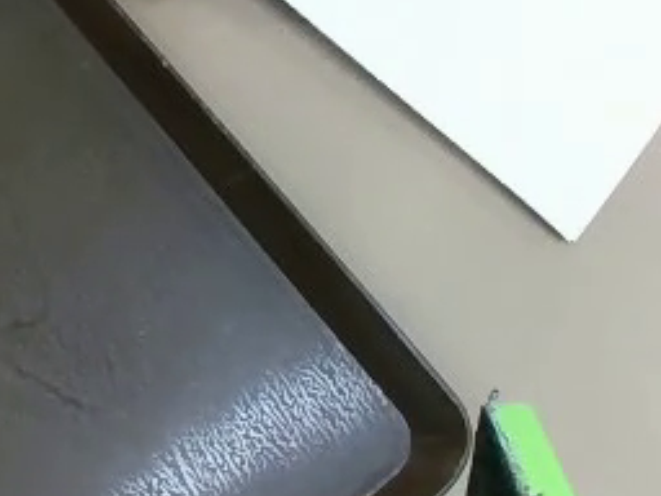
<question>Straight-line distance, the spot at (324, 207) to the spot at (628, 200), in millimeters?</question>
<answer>180 mm</answer>
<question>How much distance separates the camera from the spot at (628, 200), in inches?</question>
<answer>21 in</answer>
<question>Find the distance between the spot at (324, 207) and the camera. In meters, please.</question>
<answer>0.49 m</answer>
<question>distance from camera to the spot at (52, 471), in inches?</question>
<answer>16 in</answer>
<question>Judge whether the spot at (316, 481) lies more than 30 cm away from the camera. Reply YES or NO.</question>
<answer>YES</answer>
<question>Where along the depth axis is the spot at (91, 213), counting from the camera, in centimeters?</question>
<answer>46 cm</answer>
